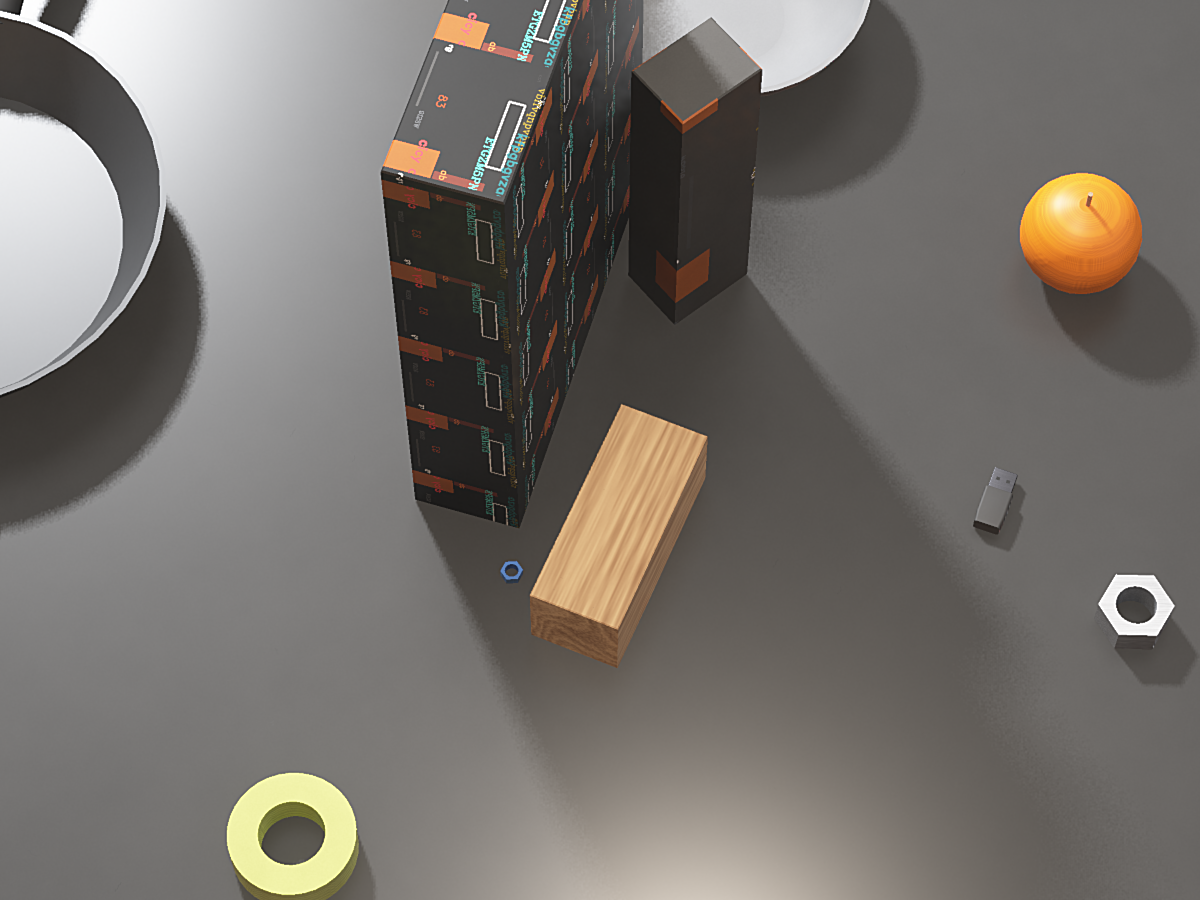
Who's farther from the camera here, the box at (505, 233) or the nut at (1141, 594)? Use a full sentence.

Of the box at (505, 233) and the nut at (1141, 594), the camera is farther from the nut.

distance from camera to pixel (748, 193), in m? Round it. Use a full sentence.

Pixel (748, 193) sits 1.7 meters from the camera.

Need depth of pixel (834, 304) from the camera. Give it in m. Round it. Use a full sentence.

Looking through the camera, pixel (834, 304) is about 1.8 meters away.

Distance from the box at (505, 233) to pixel (834, 304), in m? Round it. Use a full sentence.

Taking depth into account, pixel (834, 304) and the box at (505, 233) are 0.4 meters apart.

Compute the norm of the vector from the nut at (1141, 594) to pixel (617, 819). Give it in m. Round it. Use a full sentence.

Measured point to point, the nut at (1141, 594) and pixel (617, 819) are 0.3 meters apart.

Determine whether pixel (637, 422) is positioned at a distance of less than 0.71 meters from the camera.

no

